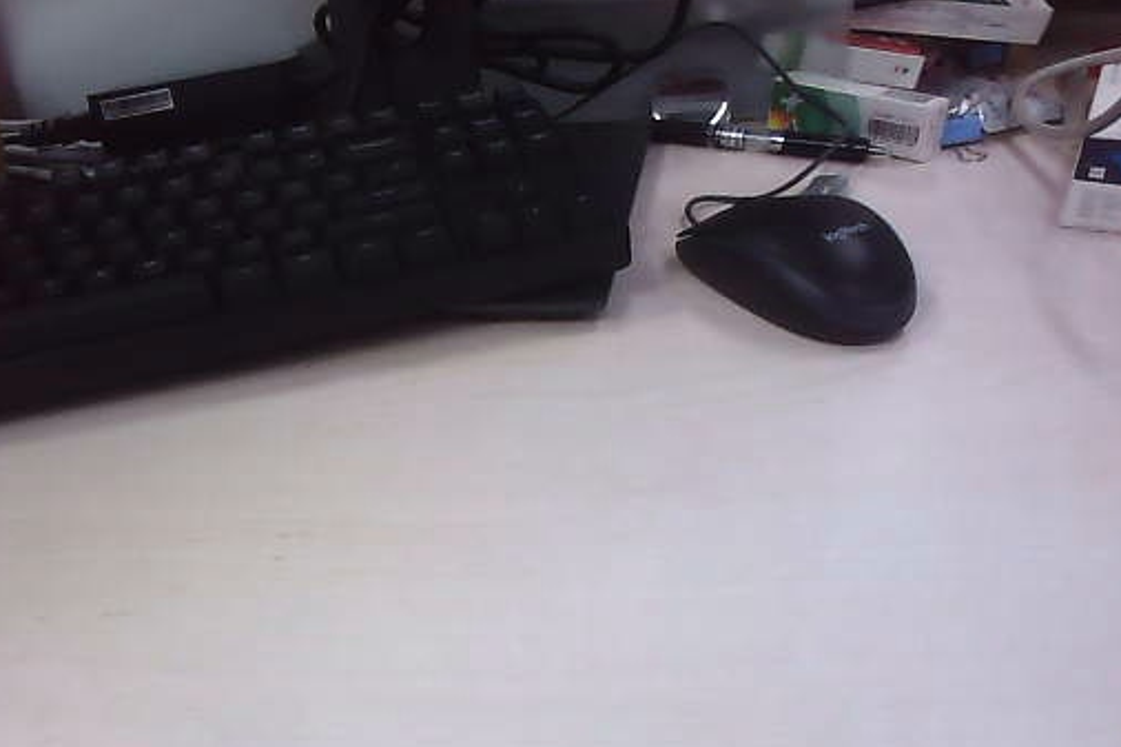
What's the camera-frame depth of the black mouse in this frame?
That's 380 mm.
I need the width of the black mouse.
Maybe 57 mm.
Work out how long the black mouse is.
Somewhere around 89 mm.
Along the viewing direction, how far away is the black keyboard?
It's roughly 411 mm from the lens.
